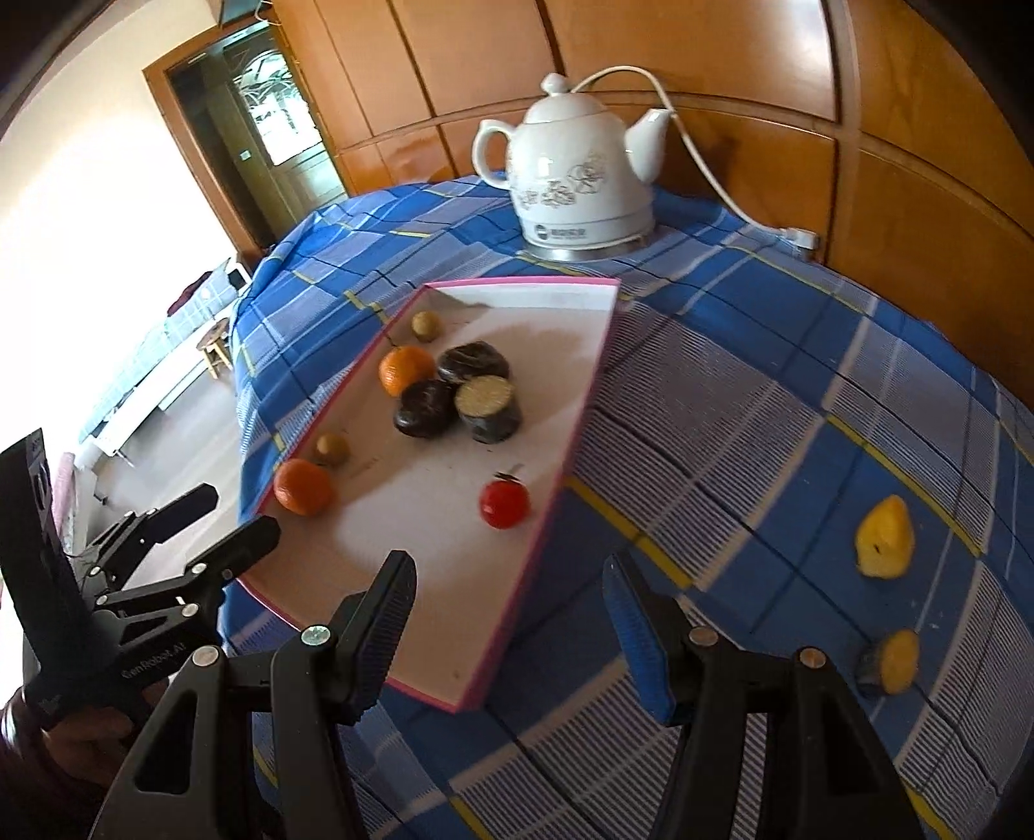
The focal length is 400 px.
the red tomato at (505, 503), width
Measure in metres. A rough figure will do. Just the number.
0.03
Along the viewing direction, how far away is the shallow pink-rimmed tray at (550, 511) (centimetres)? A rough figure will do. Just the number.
18
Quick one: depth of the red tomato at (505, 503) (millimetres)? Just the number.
195
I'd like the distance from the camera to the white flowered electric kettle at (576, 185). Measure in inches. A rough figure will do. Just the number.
12
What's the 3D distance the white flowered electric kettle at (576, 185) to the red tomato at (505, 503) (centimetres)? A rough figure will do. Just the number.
29
